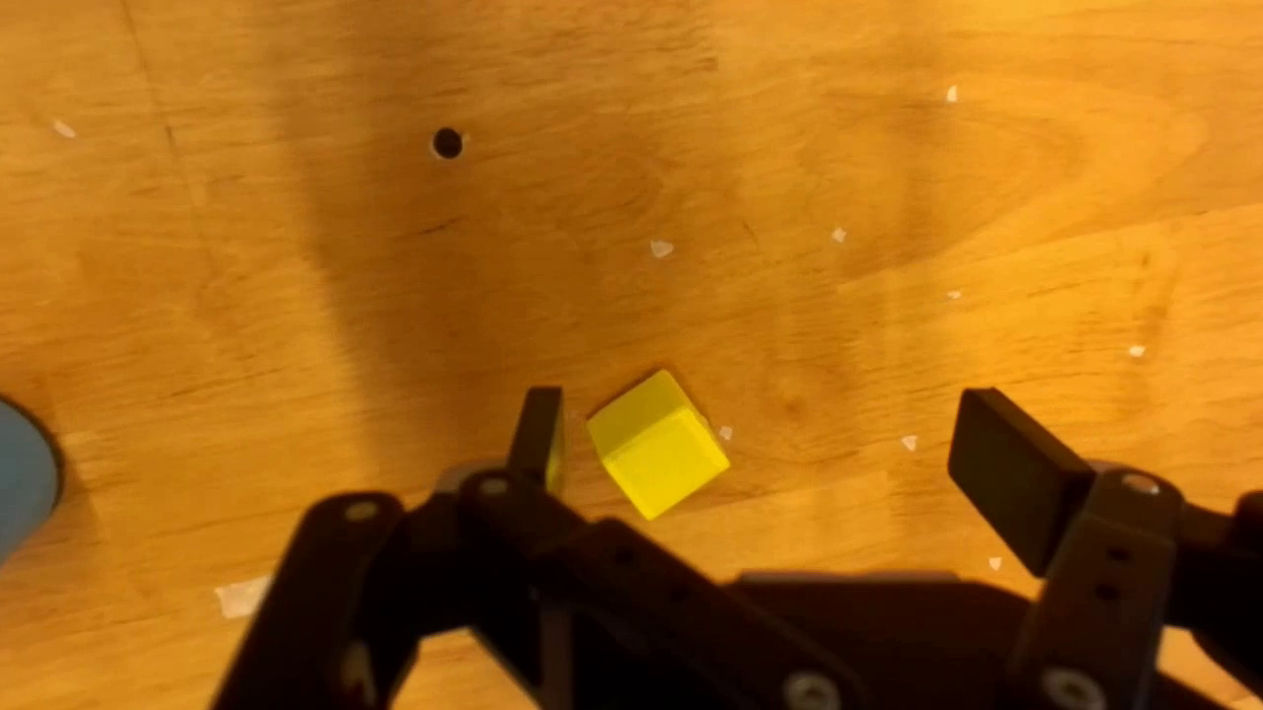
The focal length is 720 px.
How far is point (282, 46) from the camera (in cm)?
21.8
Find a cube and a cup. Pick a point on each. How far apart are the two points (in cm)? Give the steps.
Cube: at (660, 450), depth ≈ 23.8 cm
Cup: at (21, 478), depth ≈ 22.4 cm
Offset in the image plane ≈ 19.8 cm
Depth offset = 23.8 − 22.4 = 1.4 cm
Total distance = √(offset in the image plane² + depth offset²) = √(19.8² + 1.4²) = 19.8 cm
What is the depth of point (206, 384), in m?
0.24
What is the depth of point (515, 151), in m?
0.23
